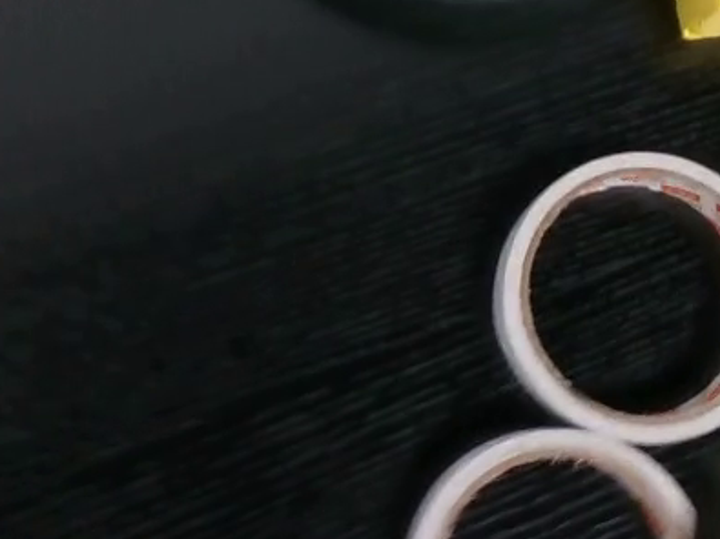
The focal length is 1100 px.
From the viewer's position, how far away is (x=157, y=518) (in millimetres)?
351

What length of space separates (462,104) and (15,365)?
170 mm

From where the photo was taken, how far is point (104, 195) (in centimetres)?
36.9

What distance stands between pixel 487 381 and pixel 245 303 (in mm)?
84

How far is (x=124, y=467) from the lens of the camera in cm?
35.3

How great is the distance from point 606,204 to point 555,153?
2.5 centimetres

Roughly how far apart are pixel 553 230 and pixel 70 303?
161mm

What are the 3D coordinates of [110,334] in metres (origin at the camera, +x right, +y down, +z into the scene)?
(-0.080, 0.021, 0.360)

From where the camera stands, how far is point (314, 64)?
0.380 metres

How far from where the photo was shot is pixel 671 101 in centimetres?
38.1

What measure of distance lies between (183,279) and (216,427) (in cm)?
4.9

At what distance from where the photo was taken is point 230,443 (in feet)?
1.165

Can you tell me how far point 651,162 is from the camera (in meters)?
0.359

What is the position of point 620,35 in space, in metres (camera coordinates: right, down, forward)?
(0.092, -0.083, 0.386)

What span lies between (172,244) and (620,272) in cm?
15.0

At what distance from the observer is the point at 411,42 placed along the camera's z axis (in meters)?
0.383

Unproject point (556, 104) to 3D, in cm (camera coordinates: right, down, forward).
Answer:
(6.8, -5.7, 37.9)

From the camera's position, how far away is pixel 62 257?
0.365m
